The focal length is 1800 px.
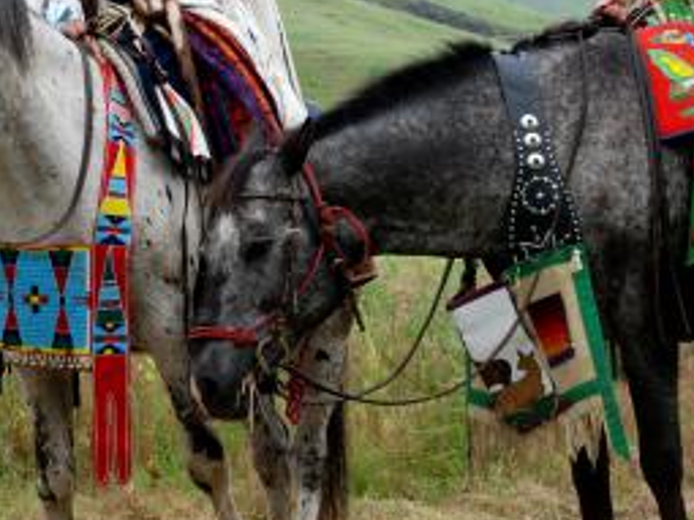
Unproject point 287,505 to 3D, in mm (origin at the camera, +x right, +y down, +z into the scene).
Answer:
(-226, 923, 6832)

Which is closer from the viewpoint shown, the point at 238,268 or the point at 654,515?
the point at 238,268

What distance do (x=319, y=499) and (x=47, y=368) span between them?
113 cm

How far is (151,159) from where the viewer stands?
634cm

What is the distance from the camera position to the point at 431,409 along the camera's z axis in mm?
9486

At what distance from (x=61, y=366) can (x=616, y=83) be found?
210 centimetres

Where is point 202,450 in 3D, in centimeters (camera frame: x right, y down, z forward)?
(-52, 68, 649)

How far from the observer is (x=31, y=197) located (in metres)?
6.09

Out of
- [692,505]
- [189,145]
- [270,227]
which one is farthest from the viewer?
[692,505]

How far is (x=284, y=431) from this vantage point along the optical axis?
6758 mm

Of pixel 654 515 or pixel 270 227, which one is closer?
pixel 270 227

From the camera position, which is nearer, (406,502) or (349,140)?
(349,140)

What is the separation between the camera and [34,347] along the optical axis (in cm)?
618

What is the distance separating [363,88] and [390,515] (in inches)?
126

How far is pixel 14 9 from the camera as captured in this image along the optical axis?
235 inches

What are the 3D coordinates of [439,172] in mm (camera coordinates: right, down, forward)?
(288, -271, 5580)

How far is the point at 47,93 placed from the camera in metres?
6.07

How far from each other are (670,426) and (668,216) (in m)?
0.66

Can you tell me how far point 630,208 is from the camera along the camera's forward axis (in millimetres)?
5547

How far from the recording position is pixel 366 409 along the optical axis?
9578 millimetres

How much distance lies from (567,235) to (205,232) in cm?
111

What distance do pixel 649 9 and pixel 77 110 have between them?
1964 millimetres

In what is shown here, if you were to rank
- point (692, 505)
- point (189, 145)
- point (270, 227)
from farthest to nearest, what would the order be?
point (692, 505) > point (189, 145) > point (270, 227)
